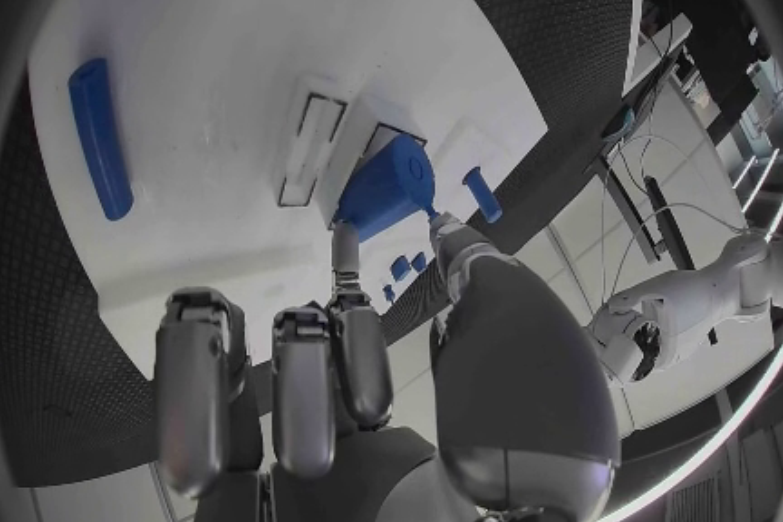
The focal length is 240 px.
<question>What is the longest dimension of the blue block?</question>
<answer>5.4 centimeters.</answer>
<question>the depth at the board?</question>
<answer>10.5 centimeters.</answer>
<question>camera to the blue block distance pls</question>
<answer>11.9 centimeters.</answer>
